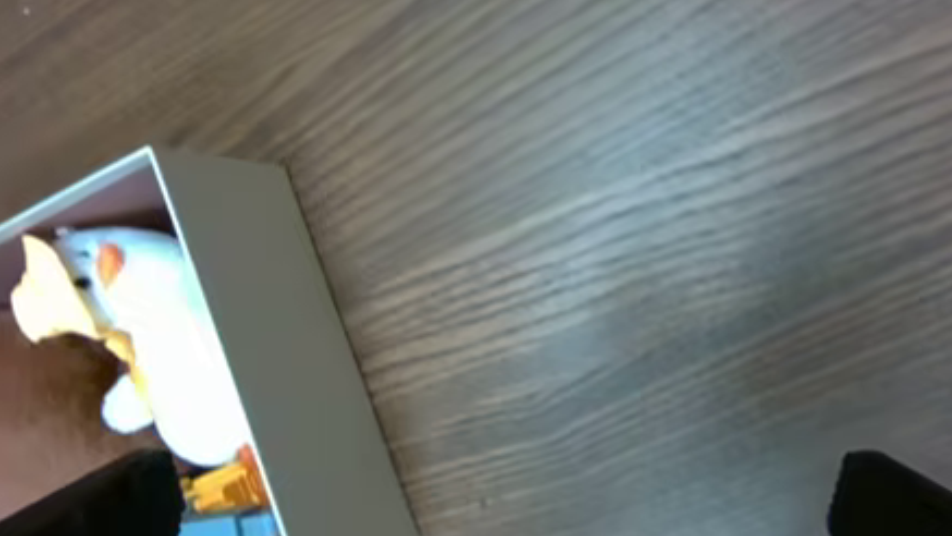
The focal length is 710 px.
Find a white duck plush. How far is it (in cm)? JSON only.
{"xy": [125, 264], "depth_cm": 30.6}
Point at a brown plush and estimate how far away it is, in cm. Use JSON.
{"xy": [29, 439], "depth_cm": 30.1}
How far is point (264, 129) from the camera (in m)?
0.359
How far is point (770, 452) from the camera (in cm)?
29.1
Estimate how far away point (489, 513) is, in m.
0.325
